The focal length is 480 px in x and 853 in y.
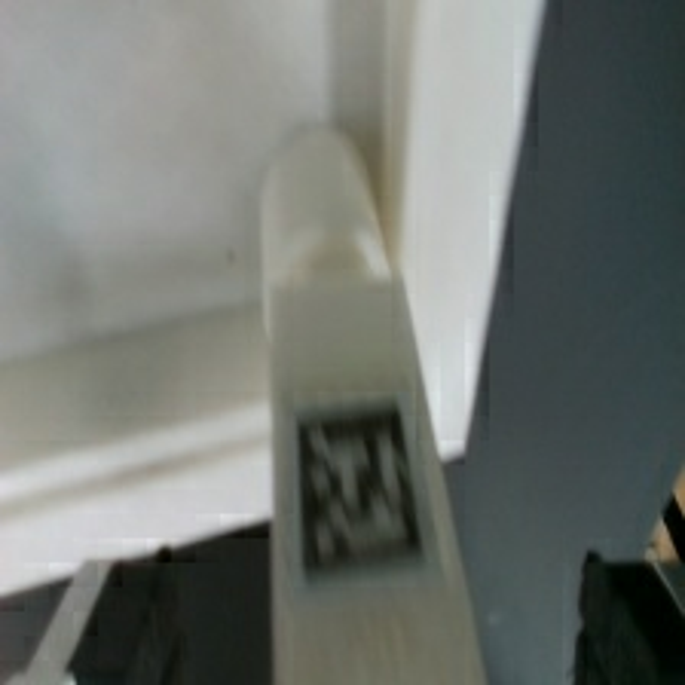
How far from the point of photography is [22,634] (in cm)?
20.9

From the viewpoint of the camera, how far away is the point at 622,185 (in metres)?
0.168

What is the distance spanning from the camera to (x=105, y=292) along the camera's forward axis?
0.147 metres

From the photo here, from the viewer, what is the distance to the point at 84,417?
143 millimetres

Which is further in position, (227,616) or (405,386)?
(227,616)

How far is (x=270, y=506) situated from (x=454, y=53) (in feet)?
0.309

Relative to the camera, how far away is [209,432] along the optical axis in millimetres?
142

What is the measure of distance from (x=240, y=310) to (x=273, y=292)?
52 mm

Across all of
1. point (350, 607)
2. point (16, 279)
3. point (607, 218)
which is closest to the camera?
point (350, 607)

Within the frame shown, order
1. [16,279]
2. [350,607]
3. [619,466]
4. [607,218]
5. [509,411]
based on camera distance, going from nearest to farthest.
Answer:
[350,607]
[16,279]
[607,218]
[509,411]
[619,466]

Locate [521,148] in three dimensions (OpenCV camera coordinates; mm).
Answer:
(55, -34, 154)

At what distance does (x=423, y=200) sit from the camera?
12.0 cm

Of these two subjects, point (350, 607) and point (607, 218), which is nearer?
point (350, 607)

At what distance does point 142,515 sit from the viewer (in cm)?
14.5

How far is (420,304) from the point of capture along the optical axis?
13.4cm

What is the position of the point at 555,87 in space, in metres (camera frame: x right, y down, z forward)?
(0.063, -0.043, 0.147)

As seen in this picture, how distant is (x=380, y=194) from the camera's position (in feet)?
0.472

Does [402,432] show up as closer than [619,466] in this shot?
Yes

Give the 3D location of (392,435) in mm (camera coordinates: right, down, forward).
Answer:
(9, 11, 93)

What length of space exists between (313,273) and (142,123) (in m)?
0.052

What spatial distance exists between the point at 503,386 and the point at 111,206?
149 mm

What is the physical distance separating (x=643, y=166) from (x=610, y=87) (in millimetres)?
28
